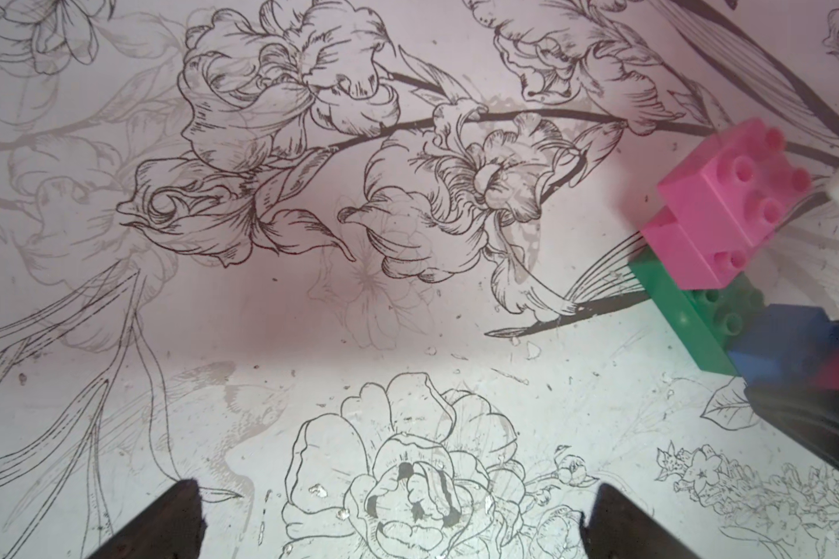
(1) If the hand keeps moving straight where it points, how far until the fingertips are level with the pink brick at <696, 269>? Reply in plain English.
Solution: Approximately 7.3 cm.
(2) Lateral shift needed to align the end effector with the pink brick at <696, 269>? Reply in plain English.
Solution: For the pink brick at <696, 269>: 11.4 cm right.
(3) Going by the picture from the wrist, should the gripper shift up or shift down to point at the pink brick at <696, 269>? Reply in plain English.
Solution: Looks like up.
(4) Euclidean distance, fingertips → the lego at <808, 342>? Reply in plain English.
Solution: It's 17.7 cm.
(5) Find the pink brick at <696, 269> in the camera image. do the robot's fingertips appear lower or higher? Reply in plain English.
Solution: In the camera image, the robot's fingertips appear lower than the pink brick at <696, 269>.
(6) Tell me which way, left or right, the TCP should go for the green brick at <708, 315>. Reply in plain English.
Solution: The green brick at <708, 315>? right.
